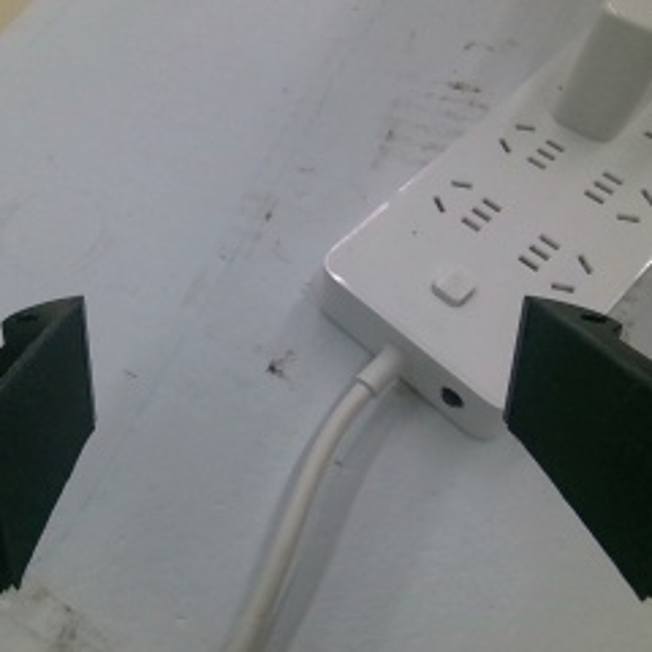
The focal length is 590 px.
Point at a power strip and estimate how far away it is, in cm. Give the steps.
Pixel: (544, 210)
Opposite edges: (487, 118), (647, 261)
Size in pixels = sqrt((647 - 487)^2 + (261 - 118)^2) = 215 px
True size: about 8.5 cm
Distance from the camera = focal length * true size / size in pixels = 590 * 8.5 / 215 = 23.3 cm
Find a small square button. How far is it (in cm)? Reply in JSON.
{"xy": [452, 286], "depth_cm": 20.8}
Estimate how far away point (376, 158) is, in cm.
28.0
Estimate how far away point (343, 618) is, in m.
0.190
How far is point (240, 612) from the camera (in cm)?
19.3
